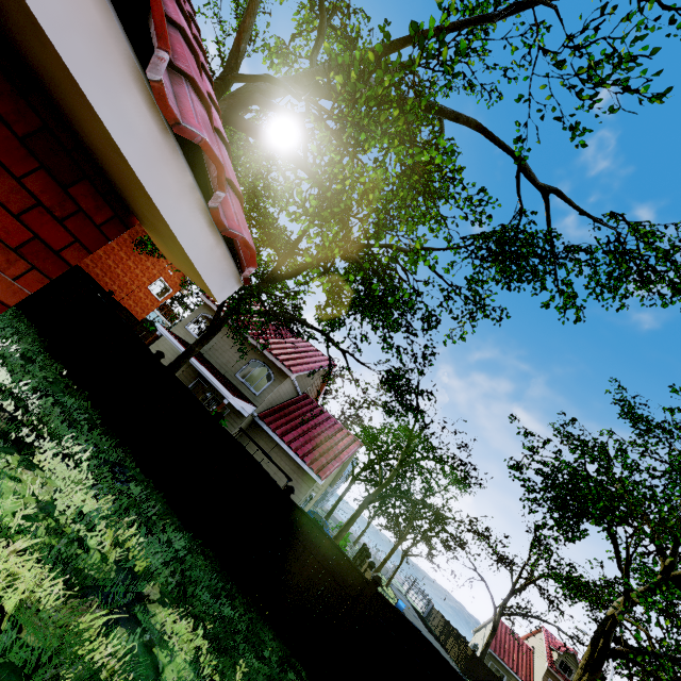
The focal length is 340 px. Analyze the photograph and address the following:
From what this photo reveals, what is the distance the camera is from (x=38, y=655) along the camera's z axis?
11.5ft

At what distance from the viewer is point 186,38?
191 centimetres

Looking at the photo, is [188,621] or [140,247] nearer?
[188,621]

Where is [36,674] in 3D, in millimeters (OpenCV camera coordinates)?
(-2962, 3253, 3320)

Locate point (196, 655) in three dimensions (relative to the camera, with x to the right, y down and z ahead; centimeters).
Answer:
(-221, 483, 521)

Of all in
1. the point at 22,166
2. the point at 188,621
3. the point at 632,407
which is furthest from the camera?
the point at 632,407

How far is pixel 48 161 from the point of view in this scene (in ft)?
5.30

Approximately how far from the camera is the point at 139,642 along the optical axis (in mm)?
4684

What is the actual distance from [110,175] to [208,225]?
0.54 m

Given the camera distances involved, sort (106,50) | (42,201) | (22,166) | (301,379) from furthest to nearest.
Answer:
(301,379) > (42,201) > (22,166) > (106,50)

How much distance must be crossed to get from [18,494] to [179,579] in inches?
132

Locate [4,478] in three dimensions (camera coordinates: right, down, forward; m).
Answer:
(-4.70, 1.93, 4.77)

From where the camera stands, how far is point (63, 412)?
871 cm

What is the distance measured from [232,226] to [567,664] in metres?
57.1

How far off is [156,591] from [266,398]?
13.5 meters

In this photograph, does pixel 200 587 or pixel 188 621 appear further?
pixel 200 587

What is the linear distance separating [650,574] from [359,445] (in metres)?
24.7

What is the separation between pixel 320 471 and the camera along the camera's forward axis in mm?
18047

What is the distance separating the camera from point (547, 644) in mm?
39812

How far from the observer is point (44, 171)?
163 centimetres

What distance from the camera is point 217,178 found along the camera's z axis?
5.09 feet

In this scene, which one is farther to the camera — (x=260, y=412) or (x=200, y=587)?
(x=260, y=412)

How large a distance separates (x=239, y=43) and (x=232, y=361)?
14.9m
